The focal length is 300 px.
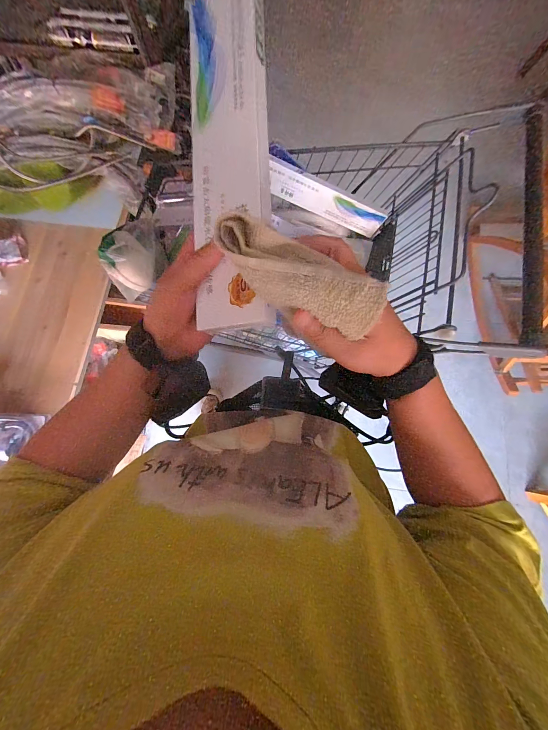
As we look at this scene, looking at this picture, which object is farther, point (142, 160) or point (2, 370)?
point (142, 160)

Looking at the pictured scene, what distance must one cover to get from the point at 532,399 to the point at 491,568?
5.118ft

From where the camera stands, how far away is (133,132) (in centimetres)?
102.2

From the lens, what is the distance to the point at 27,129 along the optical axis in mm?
1024

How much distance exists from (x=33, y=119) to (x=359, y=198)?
1.150 metres

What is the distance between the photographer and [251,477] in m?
0.234

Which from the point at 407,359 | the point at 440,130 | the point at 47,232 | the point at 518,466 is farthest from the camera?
the point at 518,466

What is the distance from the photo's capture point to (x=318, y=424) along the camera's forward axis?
334 mm

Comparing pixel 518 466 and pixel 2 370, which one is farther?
pixel 518 466

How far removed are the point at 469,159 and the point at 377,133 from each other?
218 mm

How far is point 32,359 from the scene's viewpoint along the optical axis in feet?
2.760

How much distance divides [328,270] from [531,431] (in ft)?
5.262

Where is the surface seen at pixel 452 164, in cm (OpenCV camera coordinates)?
(35.9, -40.3, 59.8)

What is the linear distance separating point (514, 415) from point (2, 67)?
2383mm

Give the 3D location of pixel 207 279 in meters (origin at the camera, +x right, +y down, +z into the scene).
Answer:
(-0.059, -0.076, 0.265)

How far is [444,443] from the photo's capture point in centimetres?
27.6

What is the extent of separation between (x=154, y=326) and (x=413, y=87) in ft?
2.451

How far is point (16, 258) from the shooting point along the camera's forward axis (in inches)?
35.22

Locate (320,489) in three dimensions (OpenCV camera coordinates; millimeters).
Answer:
(36, 96, 229)

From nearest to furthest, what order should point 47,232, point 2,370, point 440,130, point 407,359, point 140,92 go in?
point 407,359
point 440,130
point 2,370
point 47,232
point 140,92

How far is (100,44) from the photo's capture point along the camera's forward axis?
1.039 m

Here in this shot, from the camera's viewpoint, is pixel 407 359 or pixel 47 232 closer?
pixel 407 359

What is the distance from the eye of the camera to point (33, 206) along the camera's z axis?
0.987 m
